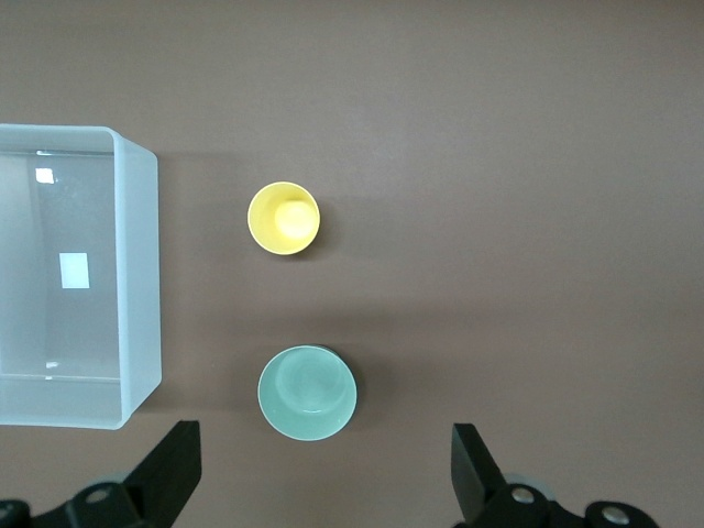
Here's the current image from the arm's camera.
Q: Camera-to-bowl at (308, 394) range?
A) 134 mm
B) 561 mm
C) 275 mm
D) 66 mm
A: B
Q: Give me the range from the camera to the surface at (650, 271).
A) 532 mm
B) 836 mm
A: A
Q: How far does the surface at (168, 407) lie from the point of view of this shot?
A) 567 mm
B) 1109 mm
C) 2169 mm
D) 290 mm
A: A
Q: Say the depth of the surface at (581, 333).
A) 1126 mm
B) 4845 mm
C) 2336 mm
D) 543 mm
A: D
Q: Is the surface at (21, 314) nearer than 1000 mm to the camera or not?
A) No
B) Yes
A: B
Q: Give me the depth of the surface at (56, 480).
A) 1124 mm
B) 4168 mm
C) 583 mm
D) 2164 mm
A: C
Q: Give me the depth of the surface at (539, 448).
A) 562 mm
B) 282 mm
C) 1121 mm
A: A
